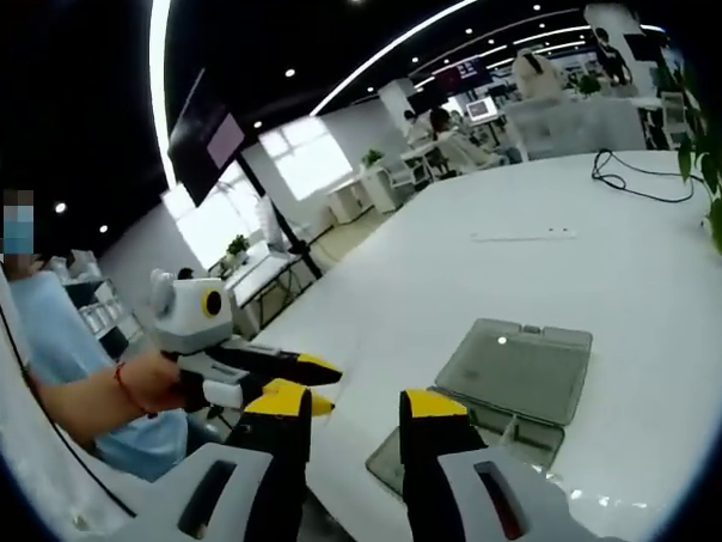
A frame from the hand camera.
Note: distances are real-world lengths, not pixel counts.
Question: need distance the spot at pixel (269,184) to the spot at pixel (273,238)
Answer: ~4.365 meters

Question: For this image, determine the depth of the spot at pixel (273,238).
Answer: ~0.956 meters

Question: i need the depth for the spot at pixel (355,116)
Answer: ~5.569 meters

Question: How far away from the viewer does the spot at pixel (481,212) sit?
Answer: ~0.650 meters

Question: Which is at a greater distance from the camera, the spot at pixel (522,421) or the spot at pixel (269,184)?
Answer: The spot at pixel (269,184)

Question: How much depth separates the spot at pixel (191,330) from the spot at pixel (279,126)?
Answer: ~4.565 meters

